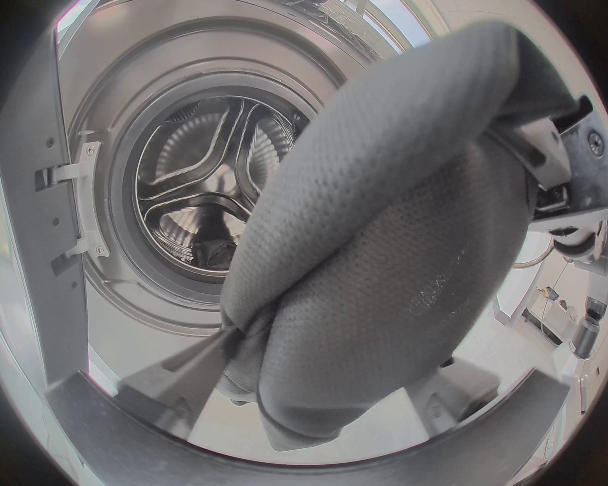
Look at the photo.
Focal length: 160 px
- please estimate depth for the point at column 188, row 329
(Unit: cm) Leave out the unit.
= 22.2
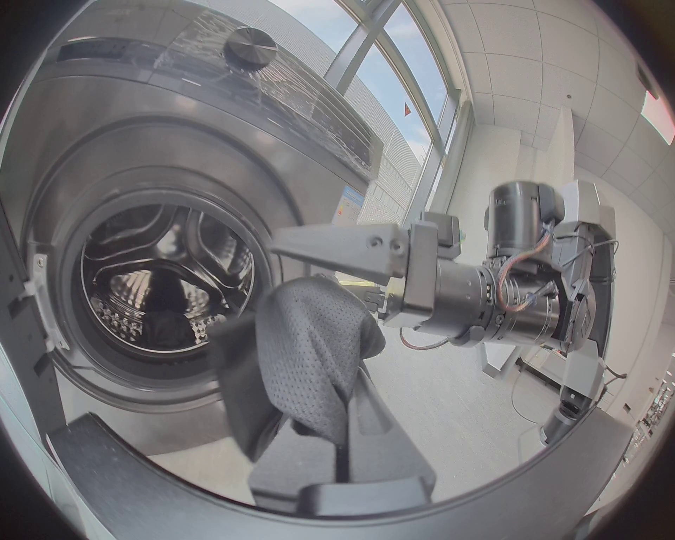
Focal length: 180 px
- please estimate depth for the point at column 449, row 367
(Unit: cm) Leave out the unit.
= 120.2
